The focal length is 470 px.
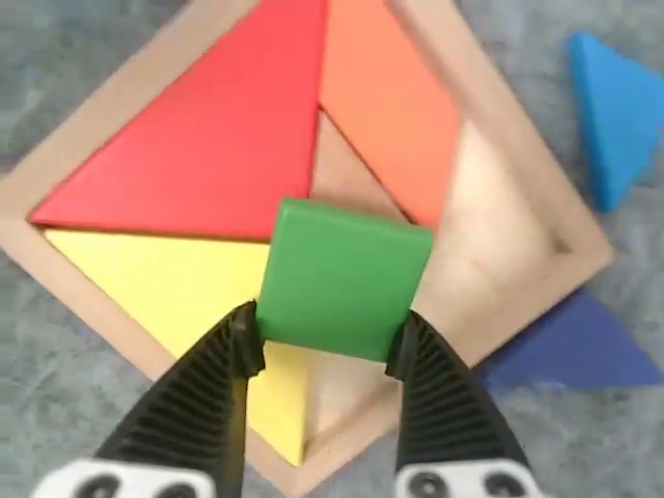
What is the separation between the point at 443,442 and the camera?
84 millimetres

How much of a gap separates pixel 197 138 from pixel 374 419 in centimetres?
9.4

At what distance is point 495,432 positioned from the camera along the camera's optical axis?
0.086 meters

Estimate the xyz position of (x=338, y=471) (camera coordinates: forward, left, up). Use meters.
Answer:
(0.154, 0.001, -0.073)

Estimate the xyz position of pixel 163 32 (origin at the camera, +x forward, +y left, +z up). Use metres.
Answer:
(0.115, 0.044, 0.053)

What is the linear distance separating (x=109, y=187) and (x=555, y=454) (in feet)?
0.536

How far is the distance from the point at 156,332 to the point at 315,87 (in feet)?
0.259

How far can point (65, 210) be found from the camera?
12.1 centimetres

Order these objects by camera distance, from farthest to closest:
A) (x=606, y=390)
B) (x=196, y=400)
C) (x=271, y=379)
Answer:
(x=606, y=390), (x=271, y=379), (x=196, y=400)

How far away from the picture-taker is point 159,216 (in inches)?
4.85

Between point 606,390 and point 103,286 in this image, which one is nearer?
point 103,286

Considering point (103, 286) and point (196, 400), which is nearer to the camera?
point (196, 400)

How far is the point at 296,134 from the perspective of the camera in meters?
0.122

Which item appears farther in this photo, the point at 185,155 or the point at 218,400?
the point at 185,155

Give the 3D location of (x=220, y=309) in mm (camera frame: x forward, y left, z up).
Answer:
(130, 34, -17)

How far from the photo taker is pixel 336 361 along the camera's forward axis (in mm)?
142

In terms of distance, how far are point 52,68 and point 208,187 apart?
4.9 centimetres

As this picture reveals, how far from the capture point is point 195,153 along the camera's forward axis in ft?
0.397

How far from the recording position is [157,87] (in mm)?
117

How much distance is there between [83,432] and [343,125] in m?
0.120

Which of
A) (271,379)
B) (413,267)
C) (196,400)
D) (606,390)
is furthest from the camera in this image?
(606,390)

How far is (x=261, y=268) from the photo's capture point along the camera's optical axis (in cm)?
12.8

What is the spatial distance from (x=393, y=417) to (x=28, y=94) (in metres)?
0.134
